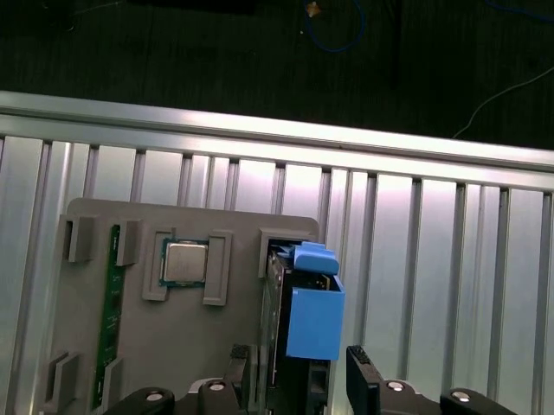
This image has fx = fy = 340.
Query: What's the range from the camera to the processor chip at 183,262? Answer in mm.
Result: 265 millimeters.
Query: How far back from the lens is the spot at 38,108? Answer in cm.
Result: 28.1 centimeters.
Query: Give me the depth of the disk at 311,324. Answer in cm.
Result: 12.8 centimeters.
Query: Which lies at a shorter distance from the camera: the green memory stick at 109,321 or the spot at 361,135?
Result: The green memory stick at 109,321.
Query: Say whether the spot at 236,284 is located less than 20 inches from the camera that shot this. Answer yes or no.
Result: Yes.
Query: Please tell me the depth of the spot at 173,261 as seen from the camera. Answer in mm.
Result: 263 millimeters.
